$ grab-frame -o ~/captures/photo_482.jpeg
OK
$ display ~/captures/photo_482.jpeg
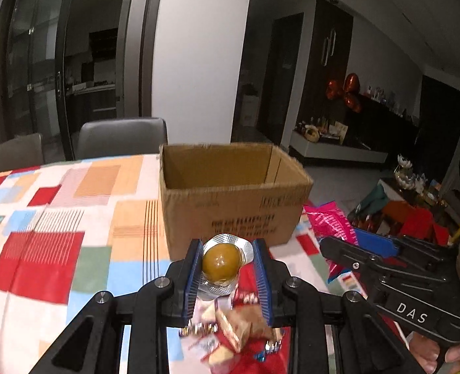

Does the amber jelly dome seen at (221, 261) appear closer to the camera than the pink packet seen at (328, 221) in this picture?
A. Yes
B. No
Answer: A
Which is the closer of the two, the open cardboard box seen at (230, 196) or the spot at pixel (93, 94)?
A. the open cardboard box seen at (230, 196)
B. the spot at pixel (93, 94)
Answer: A
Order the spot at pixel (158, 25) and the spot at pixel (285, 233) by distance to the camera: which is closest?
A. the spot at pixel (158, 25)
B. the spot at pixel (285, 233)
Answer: B
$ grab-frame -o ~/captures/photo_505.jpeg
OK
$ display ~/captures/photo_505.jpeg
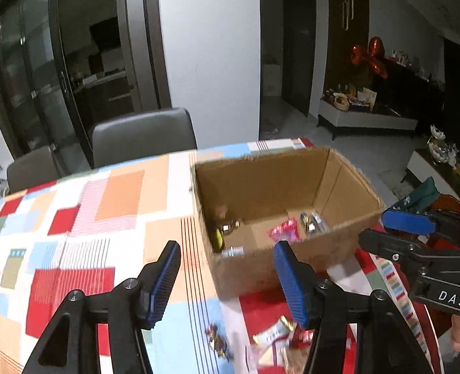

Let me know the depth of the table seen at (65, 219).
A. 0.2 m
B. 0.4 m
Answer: B
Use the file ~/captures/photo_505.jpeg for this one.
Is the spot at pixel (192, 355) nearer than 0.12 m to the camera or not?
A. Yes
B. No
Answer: B
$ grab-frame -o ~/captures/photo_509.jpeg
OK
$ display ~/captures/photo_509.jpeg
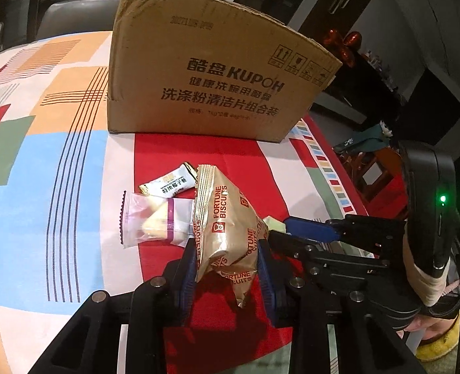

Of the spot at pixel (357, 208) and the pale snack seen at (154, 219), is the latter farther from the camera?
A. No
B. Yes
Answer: A
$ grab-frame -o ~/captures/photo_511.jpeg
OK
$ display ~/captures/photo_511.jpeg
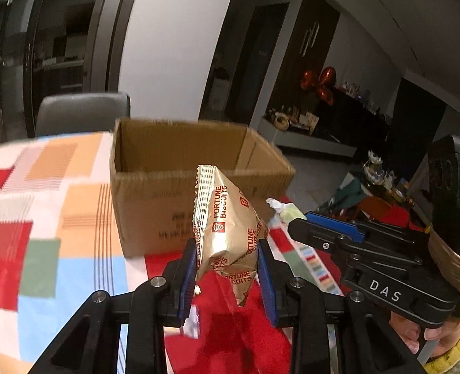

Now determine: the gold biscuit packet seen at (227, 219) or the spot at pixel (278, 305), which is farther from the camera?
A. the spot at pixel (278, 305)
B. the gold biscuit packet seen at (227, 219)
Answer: B
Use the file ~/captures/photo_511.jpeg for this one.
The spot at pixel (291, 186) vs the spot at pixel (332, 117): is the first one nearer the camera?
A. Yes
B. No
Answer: A
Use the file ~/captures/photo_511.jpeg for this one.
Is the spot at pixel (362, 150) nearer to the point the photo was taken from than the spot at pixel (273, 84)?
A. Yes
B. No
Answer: B
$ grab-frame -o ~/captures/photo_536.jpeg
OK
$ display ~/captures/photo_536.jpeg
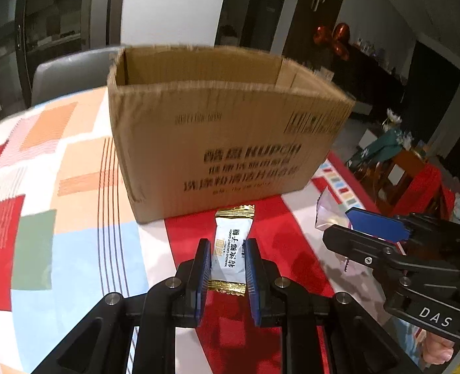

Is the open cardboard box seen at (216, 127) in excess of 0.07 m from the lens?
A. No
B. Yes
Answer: B
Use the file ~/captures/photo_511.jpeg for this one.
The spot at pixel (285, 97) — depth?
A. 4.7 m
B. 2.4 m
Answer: B
